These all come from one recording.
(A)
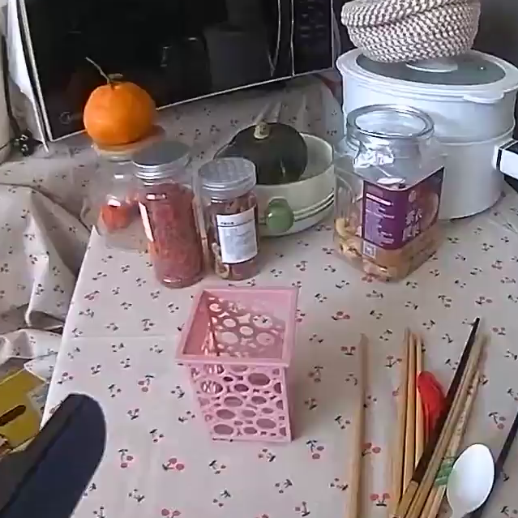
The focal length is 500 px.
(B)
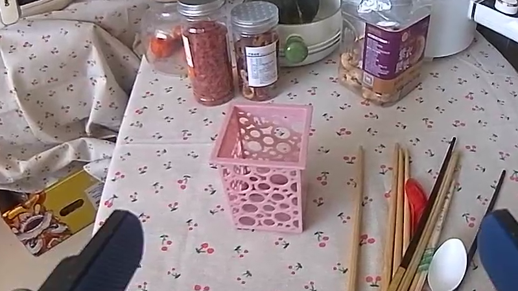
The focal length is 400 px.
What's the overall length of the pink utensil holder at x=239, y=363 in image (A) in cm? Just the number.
11.8
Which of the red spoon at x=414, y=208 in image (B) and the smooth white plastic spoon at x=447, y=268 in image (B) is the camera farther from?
red spoon
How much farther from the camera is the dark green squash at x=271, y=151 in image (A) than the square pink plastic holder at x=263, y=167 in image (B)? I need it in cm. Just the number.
26.2
